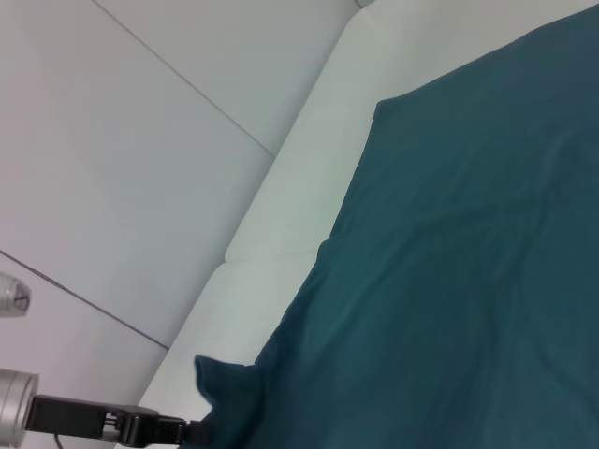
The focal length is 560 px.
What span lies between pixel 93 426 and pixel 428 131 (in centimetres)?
47.0

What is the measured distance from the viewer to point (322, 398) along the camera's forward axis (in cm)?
52.6

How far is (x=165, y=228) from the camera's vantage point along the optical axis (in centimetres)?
89.0

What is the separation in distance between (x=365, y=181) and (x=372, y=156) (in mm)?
42

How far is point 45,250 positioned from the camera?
78.7 cm

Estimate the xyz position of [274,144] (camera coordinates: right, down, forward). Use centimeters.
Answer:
(-5.5, -14.9, 102.1)

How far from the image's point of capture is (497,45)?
2.197ft

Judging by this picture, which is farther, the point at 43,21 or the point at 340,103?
the point at 340,103

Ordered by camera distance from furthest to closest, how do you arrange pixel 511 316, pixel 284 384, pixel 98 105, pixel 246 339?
pixel 98 105 > pixel 246 339 > pixel 284 384 > pixel 511 316

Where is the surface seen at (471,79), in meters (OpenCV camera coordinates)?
(0.194, -0.173, 0.666)

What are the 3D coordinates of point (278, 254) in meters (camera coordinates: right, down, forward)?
(-0.036, 0.038, 0.771)

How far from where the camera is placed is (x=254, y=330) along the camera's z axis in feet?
2.311

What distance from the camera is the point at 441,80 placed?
714 mm

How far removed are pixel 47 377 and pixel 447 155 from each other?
23.83 inches

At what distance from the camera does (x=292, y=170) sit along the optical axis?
0.906m

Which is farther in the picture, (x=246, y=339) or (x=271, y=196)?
(x=271, y=196)

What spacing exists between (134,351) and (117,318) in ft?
0.187

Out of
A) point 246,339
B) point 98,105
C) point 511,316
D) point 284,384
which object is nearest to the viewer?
point 511,316

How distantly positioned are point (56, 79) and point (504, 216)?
0.633 meters

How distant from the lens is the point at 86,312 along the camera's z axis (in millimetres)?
817

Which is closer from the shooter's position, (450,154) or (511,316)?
(511,316)

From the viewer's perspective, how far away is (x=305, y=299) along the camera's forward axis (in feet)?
2.105

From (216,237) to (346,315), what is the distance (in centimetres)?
42.1
